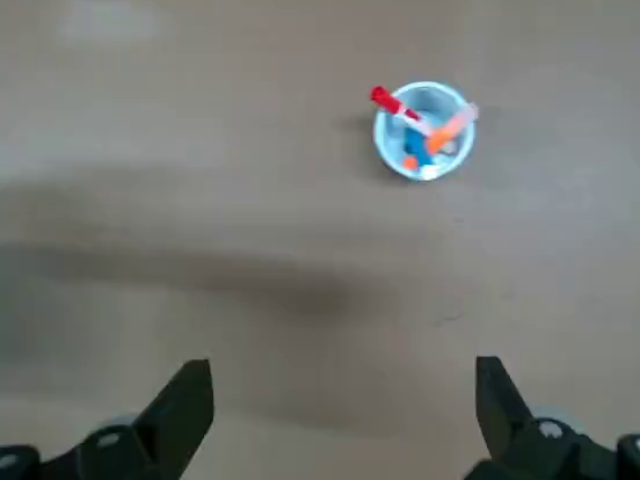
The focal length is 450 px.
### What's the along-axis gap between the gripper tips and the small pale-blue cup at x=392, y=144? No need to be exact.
31 centimetres

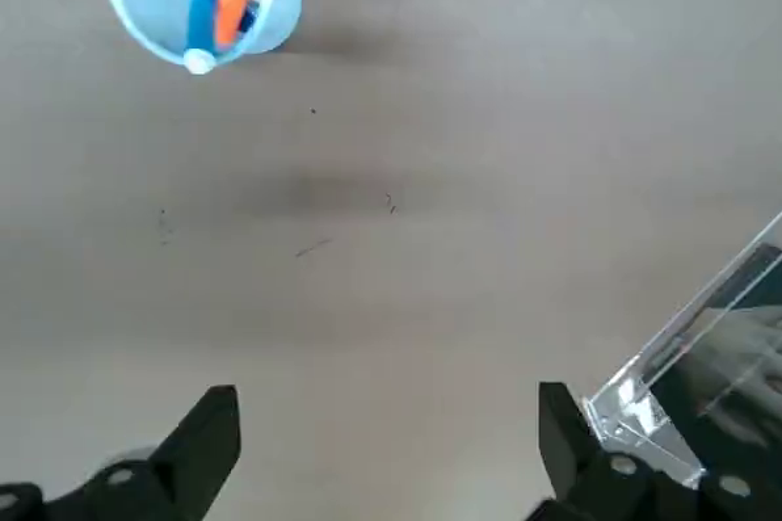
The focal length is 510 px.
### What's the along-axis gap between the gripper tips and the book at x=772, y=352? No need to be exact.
22 centimetres

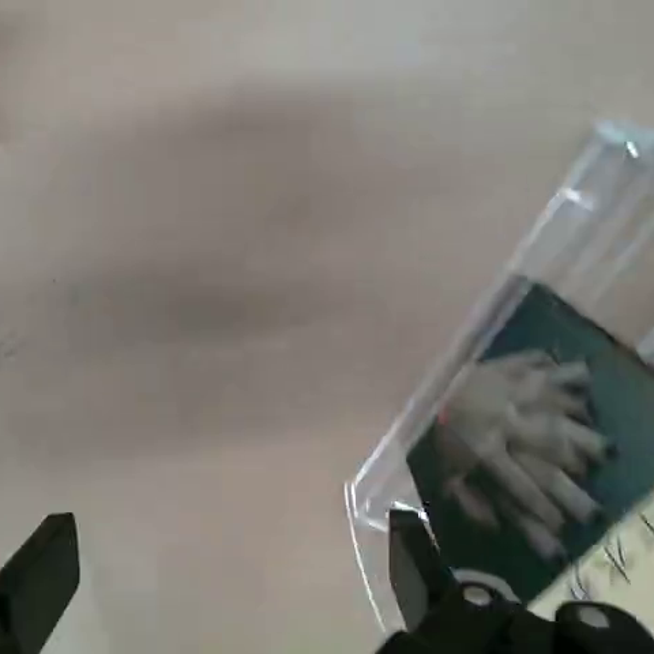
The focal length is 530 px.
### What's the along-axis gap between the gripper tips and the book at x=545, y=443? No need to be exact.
13 centimetres

